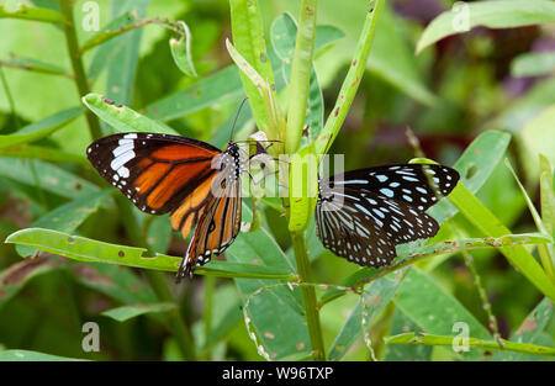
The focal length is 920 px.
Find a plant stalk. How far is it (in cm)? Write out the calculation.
Position in the image: (308, 296)
Endpoints: (296, 232), (320, 359)
Apparent span = sqrt((320 - 296)^2 + (359 - 232)^2) = 129 px
True span ≈ 4.2 cm
Depth = focal length * true span / apparent span = 920 * 4.2 / 129 = 30.0 cm
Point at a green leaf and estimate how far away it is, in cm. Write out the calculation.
Position in the image: (131, 255)
Endpoints: (8, 238), (294, 278)
Apparent span = sqrt((294 - 8)^2 + (278 - 238)^2) = 289 px
True span ≈ 8.5 cm
Depth = focal length * true span / apparent span = 920 * 8.5 / 289 = 27.1 cm
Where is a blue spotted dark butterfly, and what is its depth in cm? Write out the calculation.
Position in the image: (380, 210)
Endpoints: (317, 234), (458, 178)
Apparent span = sqrt((458 - 317)^2 + (234 - 178)^2) = 152 px
True span ≈ 4.9 cm
Depth = focal length * true span / apparent span = 920 * 4.9 / 152 = 29.7 cm
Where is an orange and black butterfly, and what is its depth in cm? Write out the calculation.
Position in the image: (179, 185)
Endpoints: (101, 138), (239, 226)
Apparent span = sqrt((239 - 101)^2 + (226 - 138)^2) = 164 px
True span ≈ 5.3 cm
Depth = focal length * true span / apparent span = 920 * 5.3 / 164 = 29.7 cm
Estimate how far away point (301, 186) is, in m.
0.260
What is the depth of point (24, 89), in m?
0.448
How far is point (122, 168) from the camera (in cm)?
29.7
